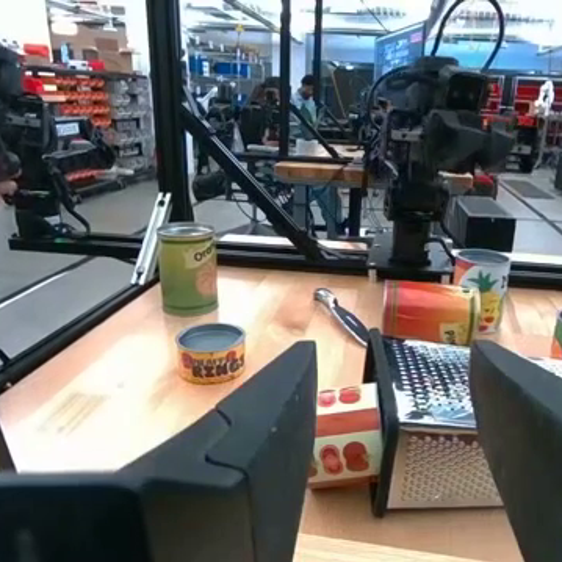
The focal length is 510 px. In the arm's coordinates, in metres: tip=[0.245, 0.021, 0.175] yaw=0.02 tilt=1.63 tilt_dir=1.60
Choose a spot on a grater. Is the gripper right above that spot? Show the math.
Grater: pixel (442, 415)
Where the gripper would land: below the image
Error right in the image ≈ 0.047 m
Error up in the image ≈ 0.173 m
Image right, in the arm's axes = (cos(yaw), sin(yaw)) = (cos(0.02), sin(0.02)) = (1.000, 0.020)
Image up, in the arm's axes = (-sin(yaw), cos(yaw)) = (-0.020, 1.000)
Move = error right * image right + error up * image up = 0.047 * (1.000, 0.020) + 0.173 * (-0.020, 1.000) = (0.044, 0.174) m
New position = tip + move = (0.245, 0.021) + (0.044, 0.174) = (0.289, 0.195) m
Length of the move = sqrt(0.044^2 + 0.174^2) = 0.179 m
Lined up (within 0.02 m)? 0.179 >= 0.02, so no
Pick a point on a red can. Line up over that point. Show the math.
Red can: pixel (428, 312)
Where the gripper would land: below the image
Error right in the image ≈ 0.071 m
Error up in the image ≈ 0.395 m
Image right, in the arm's axes = (cos(yaw), sin(yaw)) = (cos(0.02), sin(0.02)) = (1.000, 0.020)
Image up, in the arm's axes = (-sin(yaw), cos(yaw)) = (-0.020, 1.000)
Move = error right * image right + error up * image up = 0.071 * (1.000, 0.020) + 0.395 * (-0.020, 1.000) = (0.063, 0.396) m
New position = tip + move = (0.245, 0.021) + (0.063, 0.396) = (0.308, 0.417) m
Length of the move = sqrt(0.063^2 + 0.396^2) = 0.401 m
Lined up before moving (within 0.02 m)? 0.401 >= 0.02, so no
